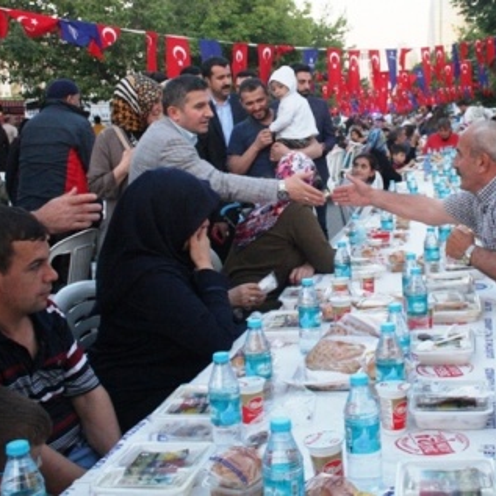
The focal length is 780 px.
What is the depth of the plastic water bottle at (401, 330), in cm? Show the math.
Edges: (392, 301), (406, 358)
True size ≈ 23.9 cm
Size in pixels = √((406 − 392)² + (358 − 301)²) = 59 px
Depth = focal length × true size ÷ size in pixels = 780 × 23.9 ÷ 59 = 316.0 cm
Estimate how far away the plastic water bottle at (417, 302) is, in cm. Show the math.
Edges: (413, 268), (421, 328)
True size ≈ 27.9 cm
Size in pixels = √((421 − 413)² + (328 − 268)²) = 61 px
Depth = focal length × true size ÷ size in pixels = 780 × 27.9 ÷ 61 = 356.8 cm
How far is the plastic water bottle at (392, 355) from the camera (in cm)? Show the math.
Edges: (387, 321), (391, 381)
True size ≈ 21.1 cm
Size in pixels = √((391 − 387)² + (381 − 321)²) = 60 px
Depth = focal length × true size ÷ size in pixels = 780 × 21.1 ÷ 60 = 274.3 cm
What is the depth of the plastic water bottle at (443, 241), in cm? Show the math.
Edges: (449, 224), (446, 262)
True size ≈ 27.2 cm
Size in pixels = √((449 − 446)² + (262 − 224)²) = 38 px
Depth = focal length × true size ÷ size in pixels = 780 × 27.2 ÷ 38 = 558.3 cm
